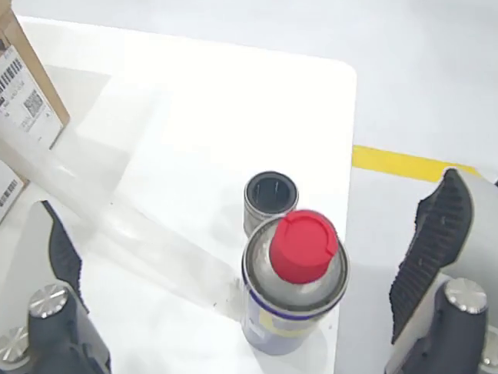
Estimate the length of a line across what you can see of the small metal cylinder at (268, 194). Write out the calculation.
Real size ≈ 5.4 cm
Edge pixels: (244, 210), (292, 180)
Size in the image = √((292 - 244)² + (210 - 180)²) = 57 px
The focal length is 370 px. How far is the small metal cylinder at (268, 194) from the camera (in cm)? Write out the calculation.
Depth = focal length × real size / size in the image = 370 × 5.4 / 57 = 35.1 cm
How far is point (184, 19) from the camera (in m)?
1.67
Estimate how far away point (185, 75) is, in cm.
52.9
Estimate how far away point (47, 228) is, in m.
0.10
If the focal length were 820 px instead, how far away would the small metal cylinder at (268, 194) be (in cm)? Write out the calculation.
Depth = focal length × real size / size in the image = 820 × 5.4 / 57 = 77.7 cm
